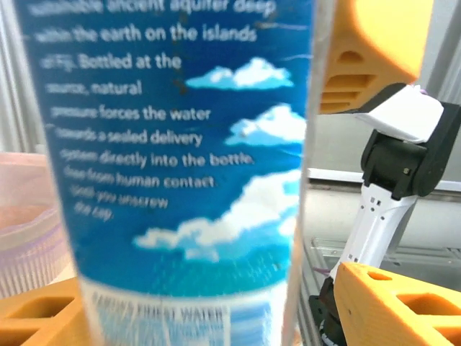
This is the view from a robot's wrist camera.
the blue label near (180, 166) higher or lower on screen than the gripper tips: higher
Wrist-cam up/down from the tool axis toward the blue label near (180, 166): up
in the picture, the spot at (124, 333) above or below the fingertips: below
